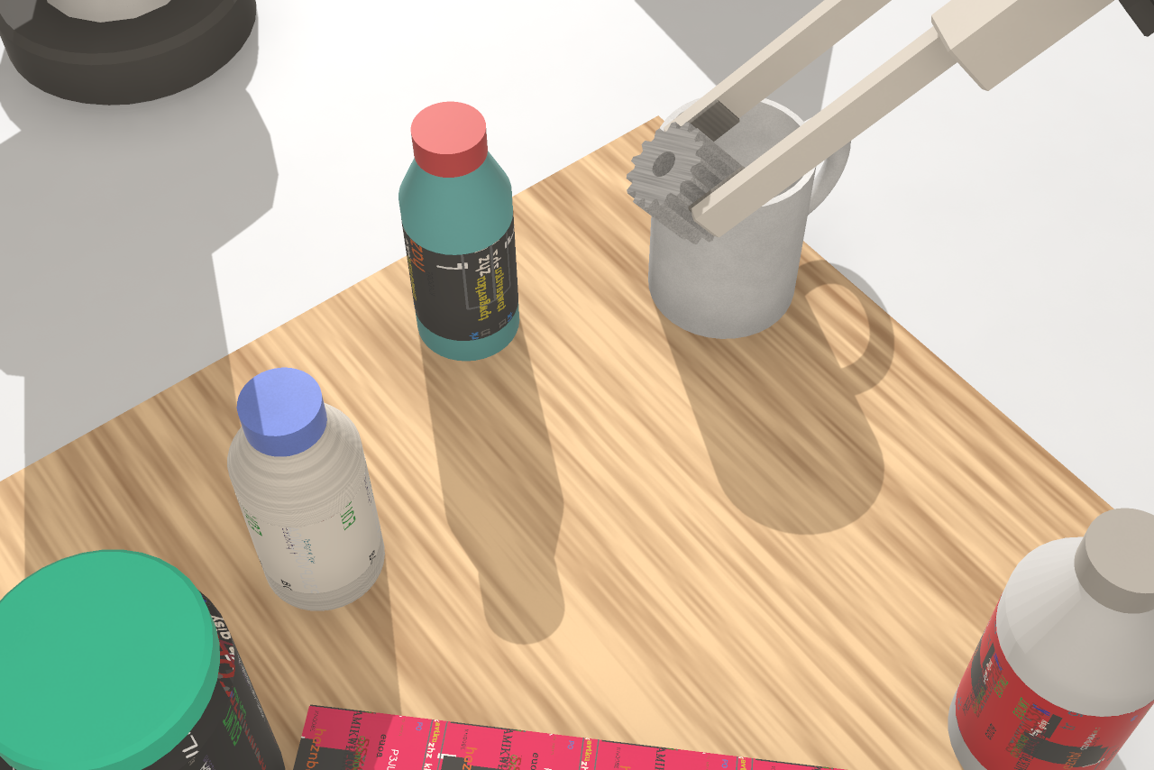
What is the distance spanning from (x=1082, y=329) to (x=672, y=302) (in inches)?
7.50

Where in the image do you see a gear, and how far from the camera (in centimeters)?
(678, 177), 41.9 centimeters

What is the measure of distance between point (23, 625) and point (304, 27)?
447 mm

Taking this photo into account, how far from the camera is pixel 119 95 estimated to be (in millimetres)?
763

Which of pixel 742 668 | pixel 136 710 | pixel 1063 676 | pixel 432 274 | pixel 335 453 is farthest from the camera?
pixel 432 274

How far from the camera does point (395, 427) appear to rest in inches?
25.56

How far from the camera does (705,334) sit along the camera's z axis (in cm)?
67.7

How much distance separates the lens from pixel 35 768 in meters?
0.429

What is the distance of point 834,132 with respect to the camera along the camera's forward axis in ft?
1.316

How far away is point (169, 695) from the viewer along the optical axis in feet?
1.443

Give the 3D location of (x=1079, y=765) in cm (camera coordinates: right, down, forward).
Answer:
(17.5, 13.3, 51.3)

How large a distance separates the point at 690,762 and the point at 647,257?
0.859 ft

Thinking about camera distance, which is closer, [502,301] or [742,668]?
[742,668]

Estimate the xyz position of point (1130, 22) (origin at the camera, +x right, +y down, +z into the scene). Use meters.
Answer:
(0.303, -0.199, 0.808)

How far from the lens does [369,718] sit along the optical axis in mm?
548

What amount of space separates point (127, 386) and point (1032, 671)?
40.8 cm

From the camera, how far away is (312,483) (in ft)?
1.745

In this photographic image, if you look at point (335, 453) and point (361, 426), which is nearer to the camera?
point (335, 453)
